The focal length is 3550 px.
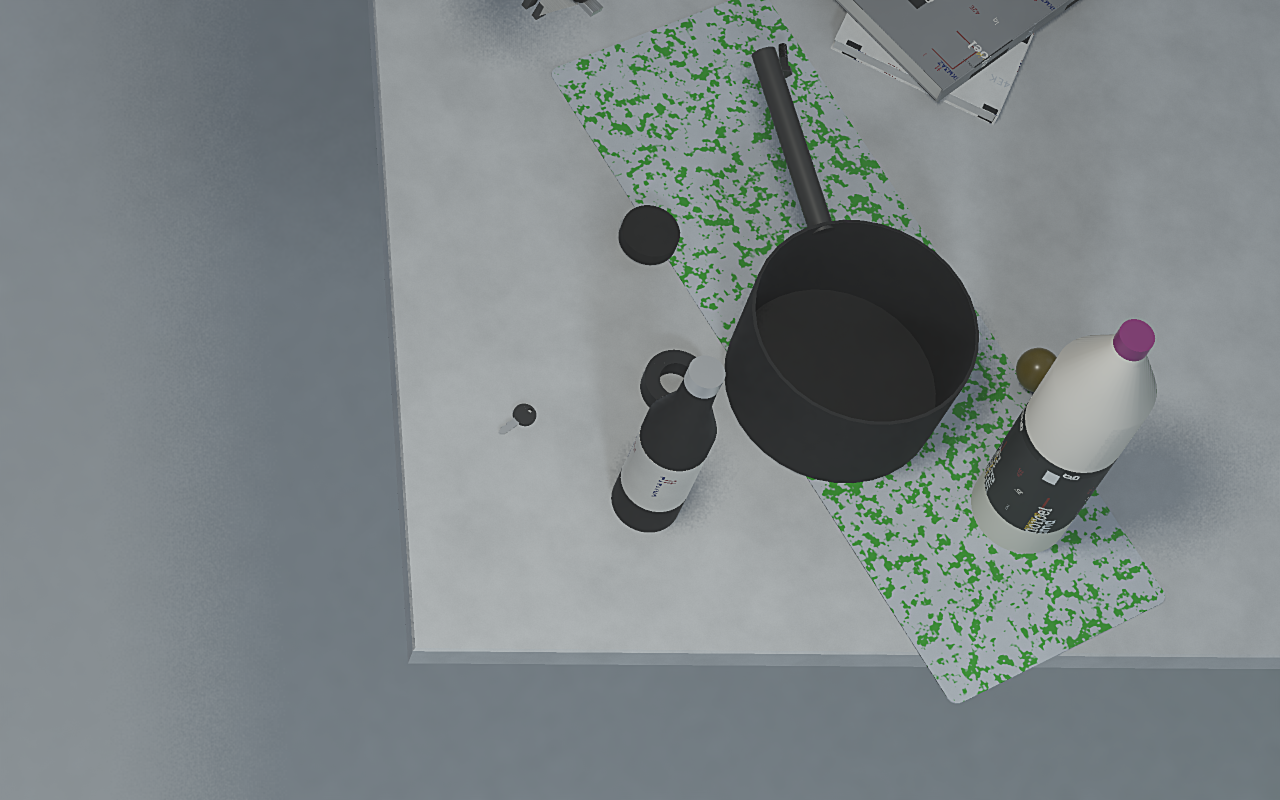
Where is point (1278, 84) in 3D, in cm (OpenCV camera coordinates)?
(60.8, -30.1, 338.2)

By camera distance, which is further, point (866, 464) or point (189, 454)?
point (189, 454)

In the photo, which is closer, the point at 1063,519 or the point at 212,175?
the point at 1063,519

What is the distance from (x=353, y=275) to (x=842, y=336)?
1107mm

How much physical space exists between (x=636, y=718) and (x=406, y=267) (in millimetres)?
983

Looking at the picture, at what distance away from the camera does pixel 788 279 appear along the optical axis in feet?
10.233

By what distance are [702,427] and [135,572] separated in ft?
3.885

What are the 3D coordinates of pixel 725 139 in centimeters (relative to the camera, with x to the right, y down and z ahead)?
(7.7, -23.6, 321.5)

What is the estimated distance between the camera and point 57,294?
4020 mm

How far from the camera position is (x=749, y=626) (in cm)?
298.6

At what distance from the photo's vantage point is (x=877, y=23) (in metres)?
3.268

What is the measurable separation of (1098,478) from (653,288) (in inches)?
17.15

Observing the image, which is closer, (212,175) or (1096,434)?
(1096,434)

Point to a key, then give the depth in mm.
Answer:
(520,418), 3030 mm

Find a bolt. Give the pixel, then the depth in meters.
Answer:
(784, 60), 3.258 meters

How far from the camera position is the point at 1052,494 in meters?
2.979

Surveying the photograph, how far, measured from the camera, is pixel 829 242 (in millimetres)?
3084

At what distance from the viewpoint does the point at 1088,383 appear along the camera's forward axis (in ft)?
9.388

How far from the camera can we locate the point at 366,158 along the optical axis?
4194 mm
